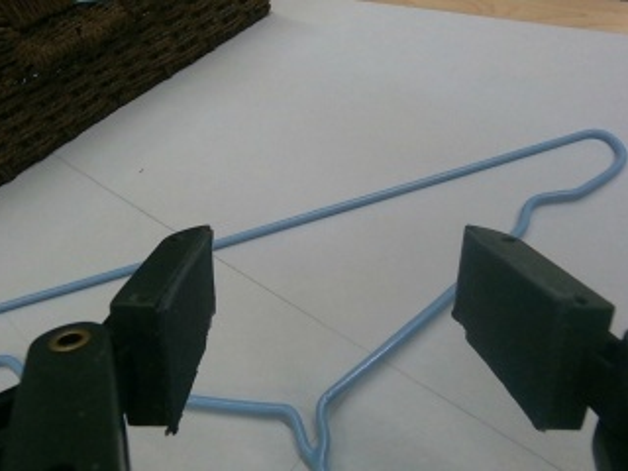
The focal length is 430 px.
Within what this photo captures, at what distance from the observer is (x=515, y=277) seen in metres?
0.082

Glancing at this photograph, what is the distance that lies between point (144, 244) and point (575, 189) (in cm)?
23.1

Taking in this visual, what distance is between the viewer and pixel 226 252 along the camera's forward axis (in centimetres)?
22.7

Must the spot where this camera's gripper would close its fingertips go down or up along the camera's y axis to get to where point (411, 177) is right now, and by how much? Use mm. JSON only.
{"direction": "up", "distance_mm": 39}

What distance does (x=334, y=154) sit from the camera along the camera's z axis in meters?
0.266

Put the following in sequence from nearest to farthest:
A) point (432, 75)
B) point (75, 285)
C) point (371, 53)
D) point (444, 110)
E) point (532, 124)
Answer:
point (75, 285) < point (532, 124) < point (444, 110) < point (432, 75) < point (371, 53)

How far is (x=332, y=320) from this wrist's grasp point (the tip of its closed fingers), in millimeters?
85

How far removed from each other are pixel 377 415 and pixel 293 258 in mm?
87

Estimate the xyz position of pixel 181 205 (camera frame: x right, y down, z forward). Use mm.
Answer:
(-81, -19, 257)

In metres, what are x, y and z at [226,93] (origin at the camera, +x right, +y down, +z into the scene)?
(-0.069, -0.113, 0.334)

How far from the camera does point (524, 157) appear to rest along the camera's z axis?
0.787ft

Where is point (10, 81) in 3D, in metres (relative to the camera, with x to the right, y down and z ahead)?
(-0.205, -0.104, 0.277)

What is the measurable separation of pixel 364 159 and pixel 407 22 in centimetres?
18.0

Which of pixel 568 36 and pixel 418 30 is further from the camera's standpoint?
pixel 418 30

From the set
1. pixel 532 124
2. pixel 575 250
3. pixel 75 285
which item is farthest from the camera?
pixel 532 124

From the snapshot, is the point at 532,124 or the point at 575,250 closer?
the point at 575,250

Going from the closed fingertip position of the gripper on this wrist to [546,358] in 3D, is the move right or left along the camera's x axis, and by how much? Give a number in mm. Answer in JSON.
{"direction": "right", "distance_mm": 35}

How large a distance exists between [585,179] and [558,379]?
7.39 inches

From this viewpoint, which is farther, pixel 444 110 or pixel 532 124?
pixel 444 110

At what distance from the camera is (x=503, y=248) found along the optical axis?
90 mm

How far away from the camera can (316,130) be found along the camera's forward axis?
0.935ft

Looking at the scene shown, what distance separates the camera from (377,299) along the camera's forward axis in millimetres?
195

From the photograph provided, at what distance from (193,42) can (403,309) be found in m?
0.307

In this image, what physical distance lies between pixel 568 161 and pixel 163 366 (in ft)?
0.781

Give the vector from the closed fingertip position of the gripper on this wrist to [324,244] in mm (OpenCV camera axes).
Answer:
(1, -2, 108)

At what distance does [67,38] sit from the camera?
0.954 ft

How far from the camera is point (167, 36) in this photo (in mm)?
350
